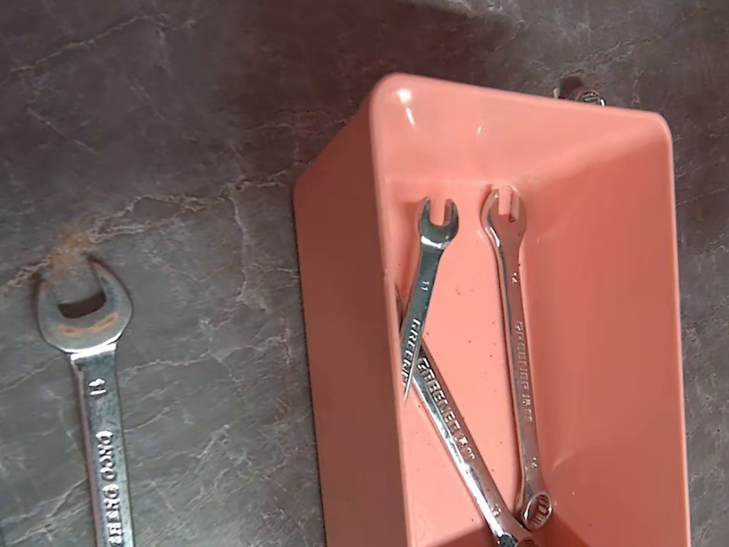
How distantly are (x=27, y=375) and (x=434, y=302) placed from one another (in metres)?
0.174

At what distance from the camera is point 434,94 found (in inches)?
6.67

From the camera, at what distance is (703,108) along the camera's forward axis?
415 mm

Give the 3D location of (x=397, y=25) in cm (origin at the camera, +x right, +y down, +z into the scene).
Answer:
(1.7, -11.2, 27.4)

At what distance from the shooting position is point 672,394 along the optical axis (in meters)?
0.235

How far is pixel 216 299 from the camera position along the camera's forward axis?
0.217m

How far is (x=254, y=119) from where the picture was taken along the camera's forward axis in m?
0.232

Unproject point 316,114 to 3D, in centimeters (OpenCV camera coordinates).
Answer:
(-2.1, -6.5, 24.7)

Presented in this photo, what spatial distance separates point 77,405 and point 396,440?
0.117 m

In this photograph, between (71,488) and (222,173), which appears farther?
(222,173)

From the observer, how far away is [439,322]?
0.269 metres

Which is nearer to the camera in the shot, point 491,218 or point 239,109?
point 239,109

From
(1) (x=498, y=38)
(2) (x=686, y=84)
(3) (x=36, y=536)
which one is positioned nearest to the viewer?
(3) (x=36, y=536)

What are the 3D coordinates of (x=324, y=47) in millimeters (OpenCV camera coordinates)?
(-17, -94, 252)

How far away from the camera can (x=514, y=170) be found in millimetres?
280

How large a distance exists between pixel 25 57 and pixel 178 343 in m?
0.105

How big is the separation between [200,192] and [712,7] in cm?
42.8

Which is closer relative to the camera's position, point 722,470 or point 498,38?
point 498,38

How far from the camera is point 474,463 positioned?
0.266m

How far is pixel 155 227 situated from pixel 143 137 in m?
0.032

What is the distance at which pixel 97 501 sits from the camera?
18.5 cm

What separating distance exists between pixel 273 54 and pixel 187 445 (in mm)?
157

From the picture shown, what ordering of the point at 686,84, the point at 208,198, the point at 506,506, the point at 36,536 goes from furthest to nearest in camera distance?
the point at 686,84 → the point at 506,506 → the point at 208,198 → the point at 36,536
